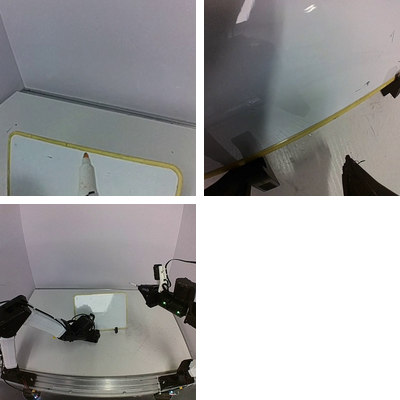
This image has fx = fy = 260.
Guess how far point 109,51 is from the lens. 71.4 cm
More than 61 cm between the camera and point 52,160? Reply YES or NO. NO
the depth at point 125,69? 71.4 cm
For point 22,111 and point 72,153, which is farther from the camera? point 22,111
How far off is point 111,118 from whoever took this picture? 73.8 cm
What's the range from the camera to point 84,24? 70.6 cm
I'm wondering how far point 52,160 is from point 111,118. 36.9 cm
